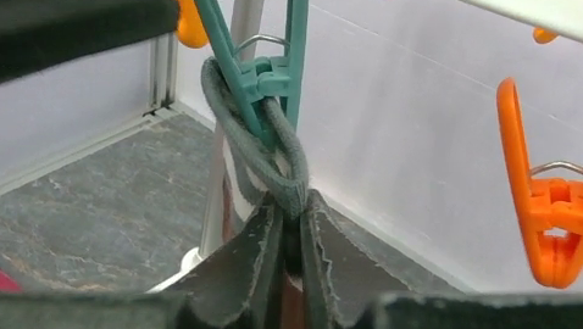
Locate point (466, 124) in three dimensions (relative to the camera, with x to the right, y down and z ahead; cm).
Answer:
(19.7, -4.5, 58.7)

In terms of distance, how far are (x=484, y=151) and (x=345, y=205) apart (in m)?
0.208

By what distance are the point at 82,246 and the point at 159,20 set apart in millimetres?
497

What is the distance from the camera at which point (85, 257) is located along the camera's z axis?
581 mm

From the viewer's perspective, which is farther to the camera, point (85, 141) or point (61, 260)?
point (85, 141)

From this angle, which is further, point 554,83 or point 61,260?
point 61,260

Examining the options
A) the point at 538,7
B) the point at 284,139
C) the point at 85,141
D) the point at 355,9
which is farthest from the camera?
the point at 85,141

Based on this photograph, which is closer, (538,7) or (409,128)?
(538,7)

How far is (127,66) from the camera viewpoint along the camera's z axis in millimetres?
798

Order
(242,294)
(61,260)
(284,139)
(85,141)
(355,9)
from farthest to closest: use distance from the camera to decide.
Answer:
(85,141) → (355,9) → (61,260) → (284,139) → (242,294)

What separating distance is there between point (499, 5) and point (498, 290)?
60.9 centimetres

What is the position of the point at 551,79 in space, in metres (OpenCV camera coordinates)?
(0.259, -0.084, 0.514)

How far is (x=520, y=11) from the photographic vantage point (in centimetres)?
9.9

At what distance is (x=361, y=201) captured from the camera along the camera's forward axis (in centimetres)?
71.7

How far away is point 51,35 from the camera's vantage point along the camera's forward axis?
0.133 m

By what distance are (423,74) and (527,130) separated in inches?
4.98

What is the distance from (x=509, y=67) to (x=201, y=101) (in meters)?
0.472

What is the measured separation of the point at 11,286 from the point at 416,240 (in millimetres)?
462

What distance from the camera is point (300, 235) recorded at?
4.34 inches

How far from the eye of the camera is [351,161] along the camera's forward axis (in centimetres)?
70.2

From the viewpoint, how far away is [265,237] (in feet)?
0.342

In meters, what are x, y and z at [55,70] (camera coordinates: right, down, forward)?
(-0.314, -0.127, 0.699)

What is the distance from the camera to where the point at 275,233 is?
0.108 m
